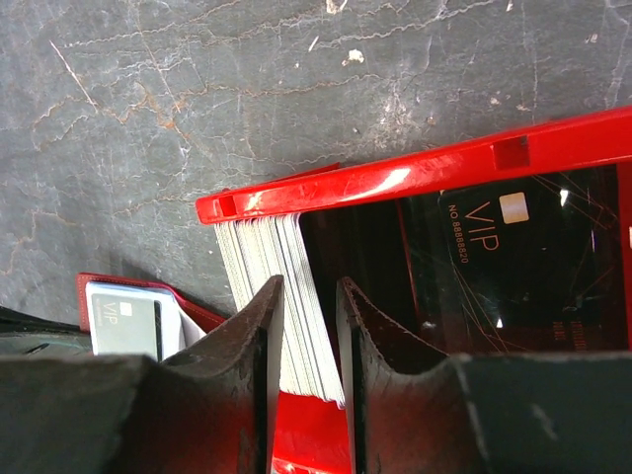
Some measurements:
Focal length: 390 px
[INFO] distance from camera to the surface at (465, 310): 162 mm
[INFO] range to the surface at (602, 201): 123 mm
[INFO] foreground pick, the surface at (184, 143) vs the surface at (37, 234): The surface at (184, 143)
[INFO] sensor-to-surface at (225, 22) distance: 207 mm
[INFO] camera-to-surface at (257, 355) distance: 83 mm
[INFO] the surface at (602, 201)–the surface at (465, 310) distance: 64 mm
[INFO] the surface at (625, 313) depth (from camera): 128 mm
